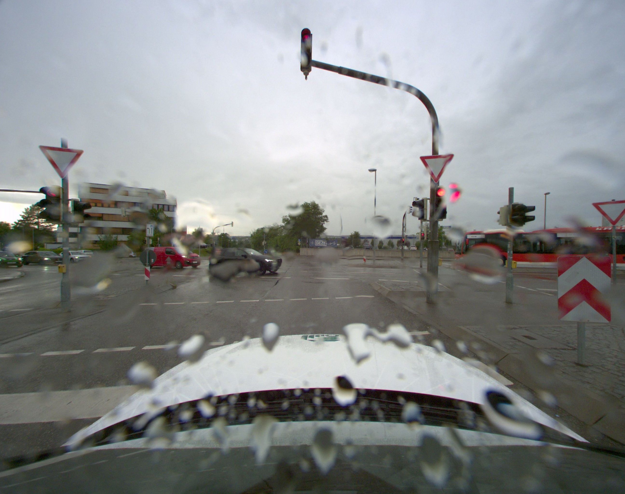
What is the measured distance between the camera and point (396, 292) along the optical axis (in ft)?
24.4

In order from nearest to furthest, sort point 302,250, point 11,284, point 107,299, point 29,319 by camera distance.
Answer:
point 29,319, point 107,299, point 11,284, point 302,250

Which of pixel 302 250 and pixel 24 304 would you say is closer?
pixel 24 304

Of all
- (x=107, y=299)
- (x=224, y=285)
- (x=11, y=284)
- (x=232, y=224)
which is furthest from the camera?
(x=232, y=224)

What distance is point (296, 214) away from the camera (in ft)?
162

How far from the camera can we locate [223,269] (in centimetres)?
1432

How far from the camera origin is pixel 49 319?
17.2ft

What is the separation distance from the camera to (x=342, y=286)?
9.20 meters

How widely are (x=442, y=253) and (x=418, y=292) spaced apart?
28410 mm

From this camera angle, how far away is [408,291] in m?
7.47

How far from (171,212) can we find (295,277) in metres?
63.4

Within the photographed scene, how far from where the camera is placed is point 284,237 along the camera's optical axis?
71768mm

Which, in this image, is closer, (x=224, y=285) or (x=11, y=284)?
(x=224, y=285)

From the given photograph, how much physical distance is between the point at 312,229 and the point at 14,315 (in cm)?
4501

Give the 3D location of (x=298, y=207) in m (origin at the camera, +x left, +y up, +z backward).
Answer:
(4.25, 8.62, -54.16)

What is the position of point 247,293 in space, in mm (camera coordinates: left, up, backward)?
(2297, -1593, -7806)

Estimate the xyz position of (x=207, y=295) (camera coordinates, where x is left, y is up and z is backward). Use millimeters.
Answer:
(3613, -1635, -7712)

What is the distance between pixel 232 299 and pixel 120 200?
68063 millimetres

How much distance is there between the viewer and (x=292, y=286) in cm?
912

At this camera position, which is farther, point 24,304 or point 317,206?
point 317,206

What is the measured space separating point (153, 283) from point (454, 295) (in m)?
10.7

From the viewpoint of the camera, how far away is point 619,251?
1682 centimetres

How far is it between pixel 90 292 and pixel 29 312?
3.16 m
